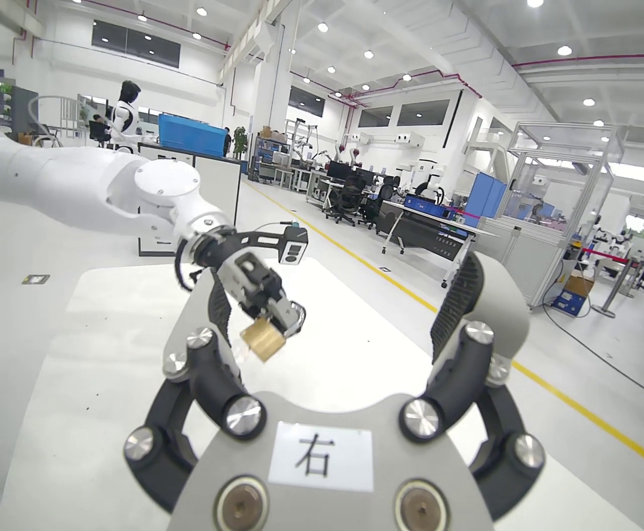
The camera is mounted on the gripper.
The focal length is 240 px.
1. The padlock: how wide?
4 cm
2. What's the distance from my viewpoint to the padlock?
27 cm
